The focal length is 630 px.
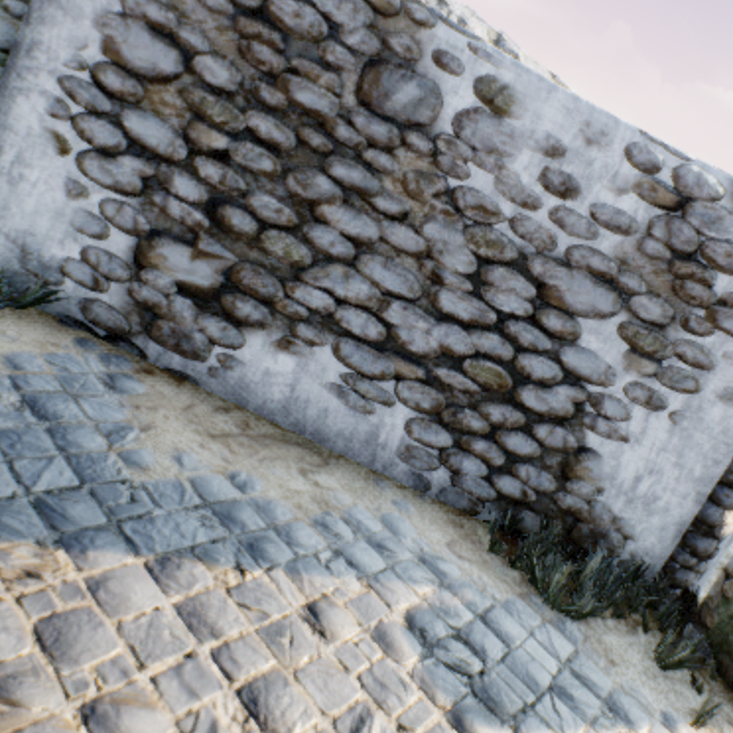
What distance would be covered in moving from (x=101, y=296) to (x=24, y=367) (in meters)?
0.78

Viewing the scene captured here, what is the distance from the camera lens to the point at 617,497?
4.49 metres

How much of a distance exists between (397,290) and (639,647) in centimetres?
281

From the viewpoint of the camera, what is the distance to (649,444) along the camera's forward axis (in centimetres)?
434

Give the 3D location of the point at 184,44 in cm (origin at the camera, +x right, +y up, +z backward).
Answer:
(-112, 204, -397)

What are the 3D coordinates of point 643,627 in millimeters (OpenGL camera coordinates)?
(1901, -1755, -4268)

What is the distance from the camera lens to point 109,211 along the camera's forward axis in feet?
14.2

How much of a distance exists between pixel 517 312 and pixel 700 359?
4.37 ft

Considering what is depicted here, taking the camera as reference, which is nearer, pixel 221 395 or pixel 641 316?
pixel 641 316

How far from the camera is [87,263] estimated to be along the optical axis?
14.6 feet

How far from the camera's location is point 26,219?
4419 mm

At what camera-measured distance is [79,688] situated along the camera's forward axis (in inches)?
94.6

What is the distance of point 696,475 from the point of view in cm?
436

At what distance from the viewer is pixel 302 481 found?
13.5 feet

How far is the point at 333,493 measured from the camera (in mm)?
4144

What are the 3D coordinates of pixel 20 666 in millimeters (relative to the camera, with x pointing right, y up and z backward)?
(-1094, -954, -2388)

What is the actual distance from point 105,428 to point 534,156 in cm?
300

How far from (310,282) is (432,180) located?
1067 mm

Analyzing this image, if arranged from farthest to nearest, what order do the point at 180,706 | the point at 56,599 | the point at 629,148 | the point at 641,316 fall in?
the point at 641,316 > the point at 629,148 > the point at 56,599 > the point at 180,706

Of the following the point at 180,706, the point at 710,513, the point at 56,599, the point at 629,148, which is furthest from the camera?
the point at 710,513

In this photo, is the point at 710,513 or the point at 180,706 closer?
the point at 180,706

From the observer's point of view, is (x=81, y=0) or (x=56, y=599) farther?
(x=81, y=0)

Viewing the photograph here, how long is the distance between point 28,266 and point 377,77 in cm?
262
